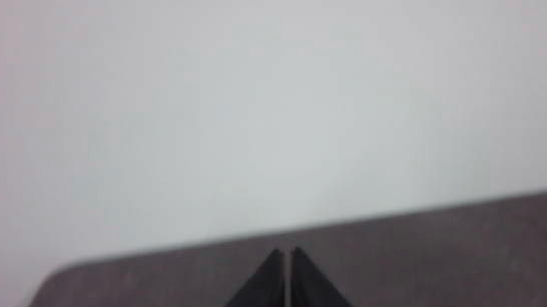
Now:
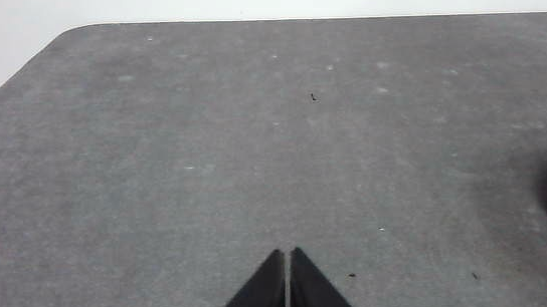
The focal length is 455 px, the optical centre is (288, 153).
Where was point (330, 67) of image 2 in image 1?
hidden
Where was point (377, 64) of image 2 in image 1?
hidden
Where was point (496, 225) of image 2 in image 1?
out of view
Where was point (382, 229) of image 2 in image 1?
out of view
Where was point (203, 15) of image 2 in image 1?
[175, 242]
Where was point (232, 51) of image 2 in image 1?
[206, 288]
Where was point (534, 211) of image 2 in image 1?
out of view
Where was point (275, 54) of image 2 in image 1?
hidden
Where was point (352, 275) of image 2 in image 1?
out of view
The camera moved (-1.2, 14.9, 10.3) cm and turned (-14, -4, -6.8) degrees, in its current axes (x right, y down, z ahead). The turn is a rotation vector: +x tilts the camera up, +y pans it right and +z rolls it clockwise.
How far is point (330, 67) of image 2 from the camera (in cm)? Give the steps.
In image 1: hidden, so can't triangulate
Estimated depth: about 54.7 cm
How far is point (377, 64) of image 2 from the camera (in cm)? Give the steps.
In image 1: hidden, so can't triangulate
Estimated depth: about 55.2 cm
